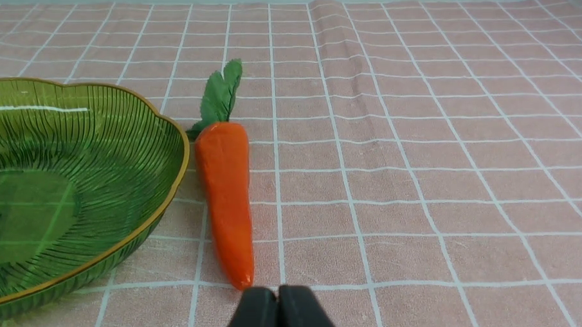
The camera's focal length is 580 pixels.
Nearer to camera: the point at x=299, y=263, or the point at x=484, y=38? the point at x=299, y=263
Of the two, the point at x=517, y=58 and the point at x=51, y=103, which is closest to the camera? the point at x=51, y=103
Say the depth of the point at x=43, y=309. 294 mm
